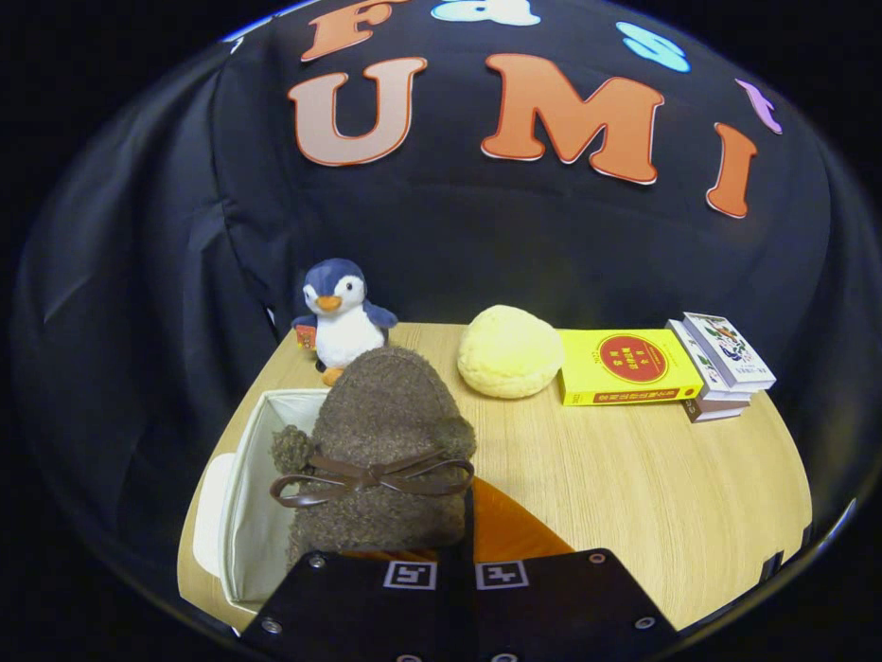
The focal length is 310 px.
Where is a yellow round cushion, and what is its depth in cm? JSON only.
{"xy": [508, 350], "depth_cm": 43.3}
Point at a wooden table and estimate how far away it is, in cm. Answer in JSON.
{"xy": [658, 492], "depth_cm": 33.5}
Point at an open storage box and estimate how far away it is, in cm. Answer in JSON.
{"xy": [246, 492], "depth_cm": 19.4}
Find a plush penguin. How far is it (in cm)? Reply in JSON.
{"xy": [341, 317], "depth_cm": 46.6}
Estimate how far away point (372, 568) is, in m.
0.06
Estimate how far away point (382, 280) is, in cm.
73.5
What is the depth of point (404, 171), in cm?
53.5
